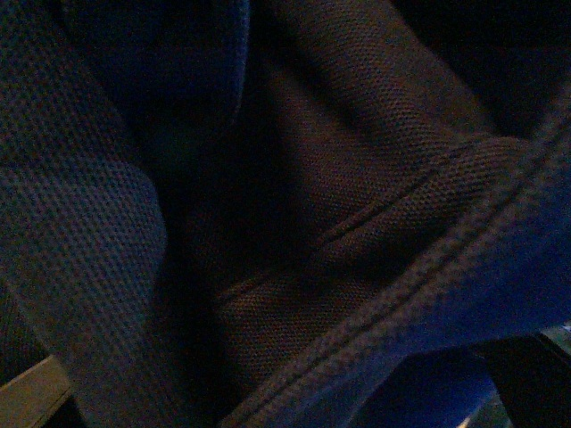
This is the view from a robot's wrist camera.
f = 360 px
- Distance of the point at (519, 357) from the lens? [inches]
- ~3.1 inches
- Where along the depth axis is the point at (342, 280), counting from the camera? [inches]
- ~2.8 inches
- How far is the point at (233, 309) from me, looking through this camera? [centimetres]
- ~7.3 centimetres
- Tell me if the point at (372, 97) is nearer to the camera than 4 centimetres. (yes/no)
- No
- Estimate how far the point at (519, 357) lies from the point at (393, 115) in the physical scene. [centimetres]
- ~6.2 centimetres
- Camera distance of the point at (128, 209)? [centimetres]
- ~6.2 centimetres
